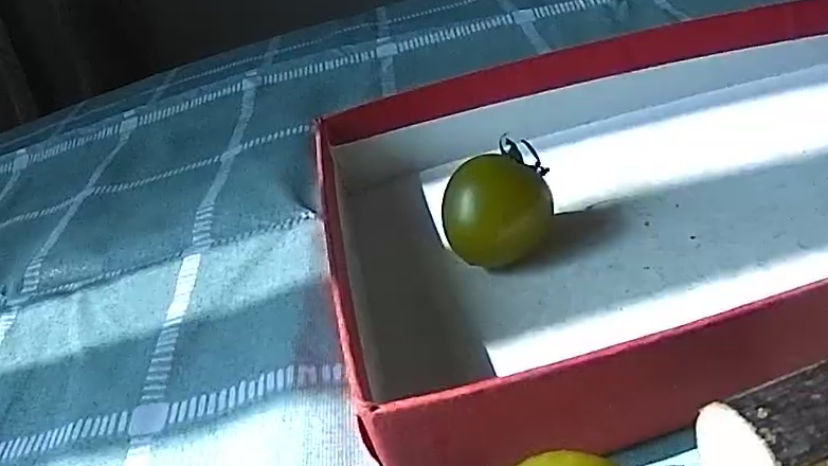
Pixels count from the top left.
> In this gripper camera view, is the dark green tomato seen at [498, 211] too wide to fit between fingers that open to 80 mm?
1) Yes 2) No
2
> Picture-wise, does getting the dark green tomato seen at [498, 211] to the red box seen at [535, 428] require moving it down or up?
1) down 2) up
1
> hey, quick one: if someone slid the dark green tomato seen at [498, 211] over to the red box seen at [535, 428], would it be getting closer to the camera or farther from it?
1) closer 2) farther
1
